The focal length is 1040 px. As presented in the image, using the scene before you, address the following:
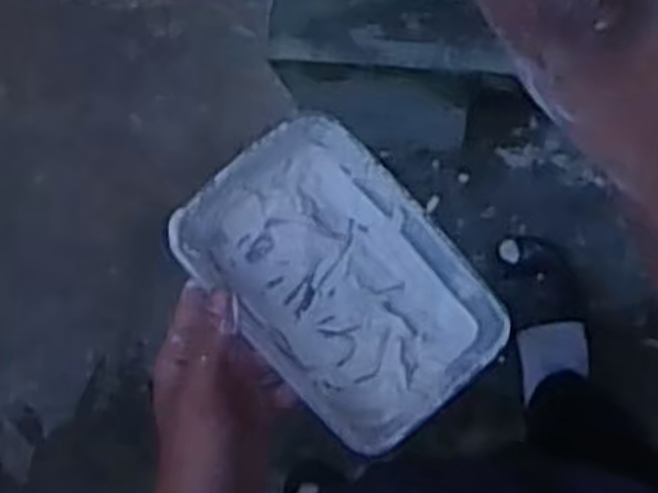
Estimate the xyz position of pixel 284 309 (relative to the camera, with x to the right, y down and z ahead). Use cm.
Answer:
(-2.5, 3.6, 58.5)

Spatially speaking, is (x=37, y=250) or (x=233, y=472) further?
(x=37, y=250)

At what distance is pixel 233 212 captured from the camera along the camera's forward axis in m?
0.587

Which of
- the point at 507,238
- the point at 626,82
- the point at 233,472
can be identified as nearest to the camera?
the point at 626,82

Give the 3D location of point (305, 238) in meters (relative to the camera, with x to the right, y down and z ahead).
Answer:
(-0.013, -0.005, 0.588)

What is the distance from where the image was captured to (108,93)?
5.500ft

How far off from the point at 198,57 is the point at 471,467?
1027 mm

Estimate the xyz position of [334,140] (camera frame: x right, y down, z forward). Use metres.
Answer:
(0.003, -0.060, 0.590)

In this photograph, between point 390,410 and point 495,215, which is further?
point 495,215

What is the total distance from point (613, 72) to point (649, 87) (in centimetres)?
1.7

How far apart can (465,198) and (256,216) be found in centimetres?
102.4

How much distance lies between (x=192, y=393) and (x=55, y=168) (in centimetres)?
119.2

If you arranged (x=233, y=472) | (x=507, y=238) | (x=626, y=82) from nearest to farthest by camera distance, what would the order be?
(x=626, y=82), (x=233, y=472), (x=507, y=238)

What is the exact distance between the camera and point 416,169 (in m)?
1.567

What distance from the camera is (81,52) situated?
1.691 metres

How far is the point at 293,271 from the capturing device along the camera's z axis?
1.926 ft

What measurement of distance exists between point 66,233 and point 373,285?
1128 mm

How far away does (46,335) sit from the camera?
1628 mm

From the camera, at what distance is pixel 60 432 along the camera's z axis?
5.303 feet

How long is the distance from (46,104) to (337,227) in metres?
1.196

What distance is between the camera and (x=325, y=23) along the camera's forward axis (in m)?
1.078

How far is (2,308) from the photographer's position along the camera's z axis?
1632 millimetres
